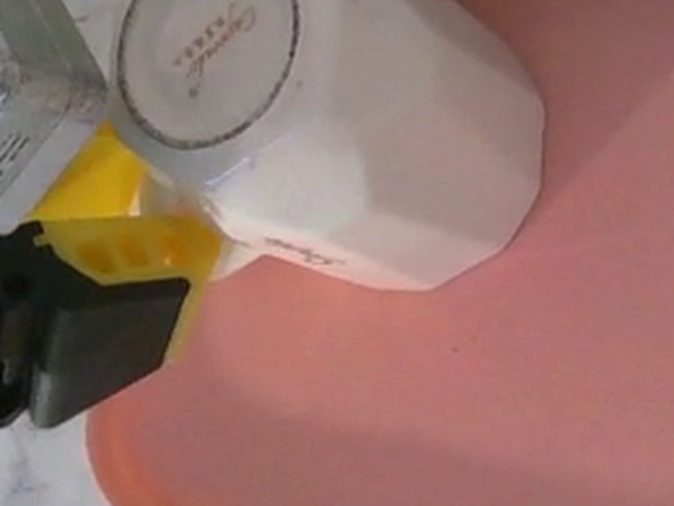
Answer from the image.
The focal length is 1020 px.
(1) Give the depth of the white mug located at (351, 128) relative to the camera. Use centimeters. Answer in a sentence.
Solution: From where the picture was taken, the white mug located at (351, 128) is about 20.8 cm away.
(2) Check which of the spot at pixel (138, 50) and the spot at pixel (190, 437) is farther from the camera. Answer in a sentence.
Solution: Of the spot at pixel (138, 50) and the spot at pixel (190, 437), the more remote from the camera is the spot at pixel (190, 437).
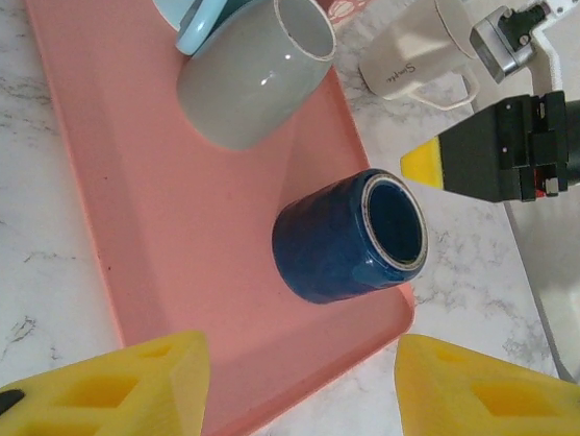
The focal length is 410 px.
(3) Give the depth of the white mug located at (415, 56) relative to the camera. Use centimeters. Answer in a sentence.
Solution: From where the picture was taken, the white mug located at (415, 56) is about 41.4 cm away.
